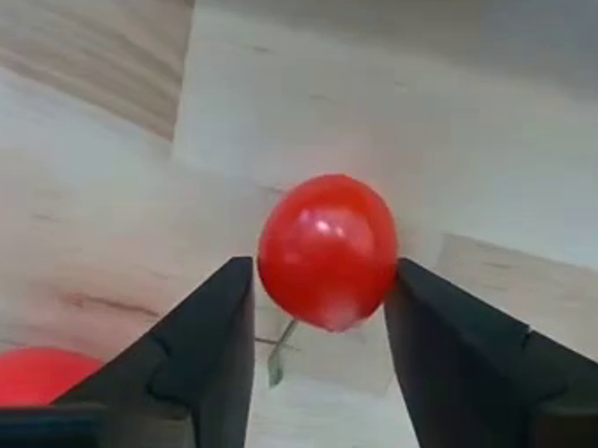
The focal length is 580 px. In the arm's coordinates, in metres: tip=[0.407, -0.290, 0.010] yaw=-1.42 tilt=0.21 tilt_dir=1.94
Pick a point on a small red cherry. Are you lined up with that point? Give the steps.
Small red cherry: pixel (324, 252)
Where the gripper would land: (333, 281)
Offset right in the image ≈ 0.000 m
Offset up in the image ≈ 0.010 m
Image right, in the arm's axes = (cos(yaw), sin(yaw)) = (cos(-1.42), sin(-1.42)) = (0.150, -0.989)
Image up, in the arm's axes = (-sin(yaw), cos(yaw)) = (0.989, 0.150)
Move = offset right × image right + offset up × image up = 0.000 × (0.150, -0.989) + 0.010 × (0.989, 0.150) = (0.010, 0.002) m
Target = tip + move = (0.407, -0.290) + (0.010, 0.002) = (0.417, -0.288) m
Distance to move = √(0.010² + 0.002²) = 0.010 m
Lined up (within 0.02 m)? 0.010 < 0.02, so yes
